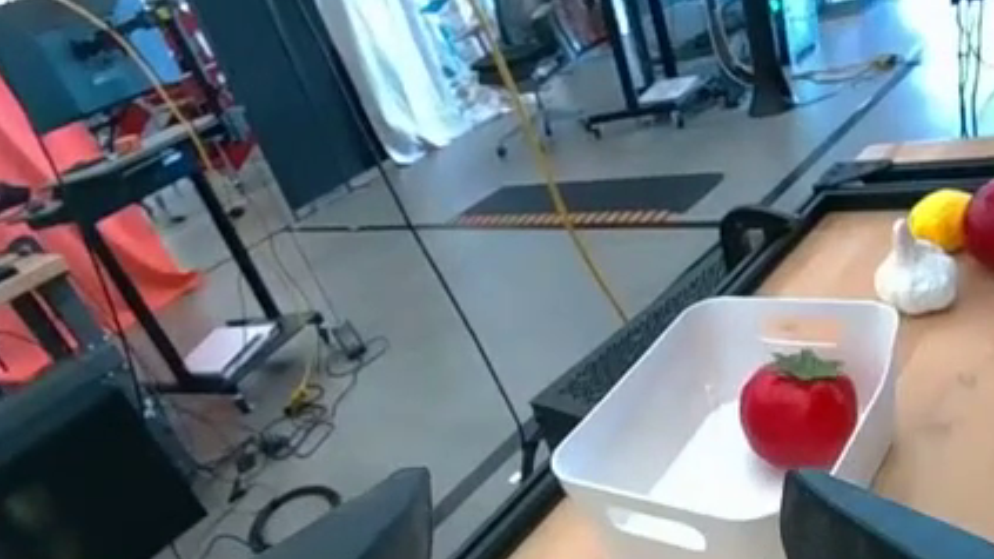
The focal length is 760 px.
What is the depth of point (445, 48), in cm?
600.7
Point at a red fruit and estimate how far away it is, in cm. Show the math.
Pixel: (800, 407)
Opposite edges: (741, 409), (856, 409)
Size in the image = 856 - 741 = 115 px
True size ~ 6.0 cm
Depth = focal length * true size / size in the image = 760 * 6.0 / 115 = 39.7 cm
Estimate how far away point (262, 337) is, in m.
3.28
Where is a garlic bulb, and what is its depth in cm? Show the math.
Pixel: (919, 271)
Opposite edges: (889, 257), (948, 303)
Size in the image = sqrt((948 - 889)**2 + (303 - 257)**2) = 75 px
True size ~ 5.4 cm
Depth = focal length * true size / size in the image = 760 * 5.4 / 75 = 54.7 cm
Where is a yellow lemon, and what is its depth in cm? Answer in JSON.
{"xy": [936, 221], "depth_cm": 61.6}
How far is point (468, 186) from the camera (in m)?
4.90
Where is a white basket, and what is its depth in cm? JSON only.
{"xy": [663, 473], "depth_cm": 50.6}
